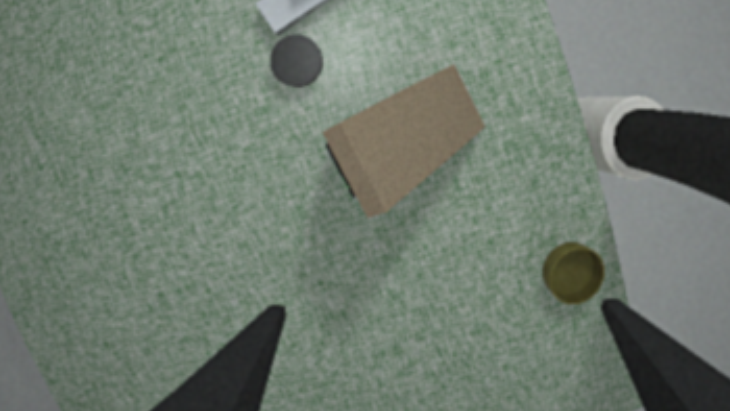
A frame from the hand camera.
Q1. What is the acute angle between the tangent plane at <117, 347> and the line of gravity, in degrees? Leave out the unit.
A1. 90

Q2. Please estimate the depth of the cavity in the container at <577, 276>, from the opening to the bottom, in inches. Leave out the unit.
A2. 0.9

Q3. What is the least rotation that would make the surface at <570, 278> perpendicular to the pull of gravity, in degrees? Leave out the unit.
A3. 1

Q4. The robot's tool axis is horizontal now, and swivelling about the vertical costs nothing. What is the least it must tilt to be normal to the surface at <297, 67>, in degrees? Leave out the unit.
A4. 90

